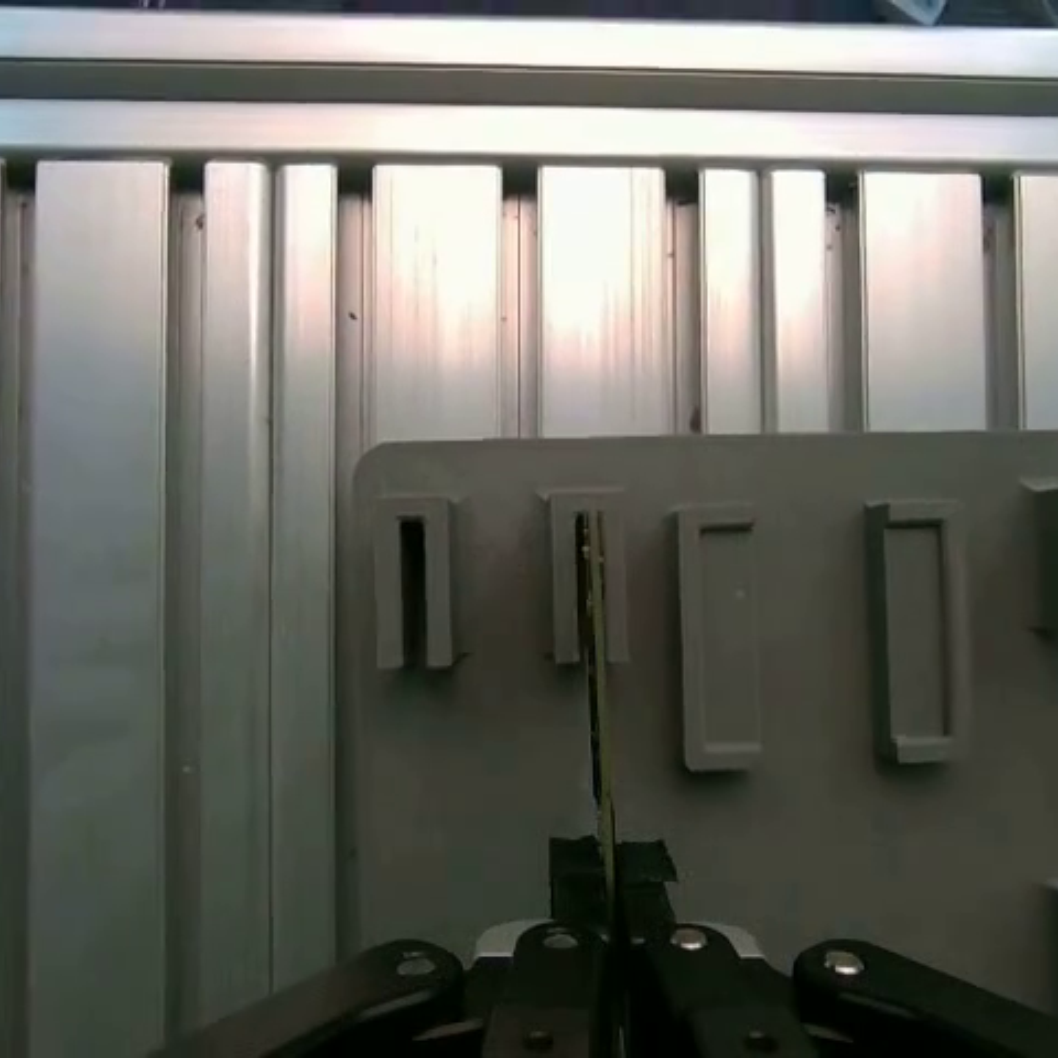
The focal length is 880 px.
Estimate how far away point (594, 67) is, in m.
0.21
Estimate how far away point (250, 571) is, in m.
0.21
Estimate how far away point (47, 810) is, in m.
0.20
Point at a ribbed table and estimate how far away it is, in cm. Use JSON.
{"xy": [115, 554], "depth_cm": 20.6}
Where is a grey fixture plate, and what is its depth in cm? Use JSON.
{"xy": [818, 882], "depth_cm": 20.2}
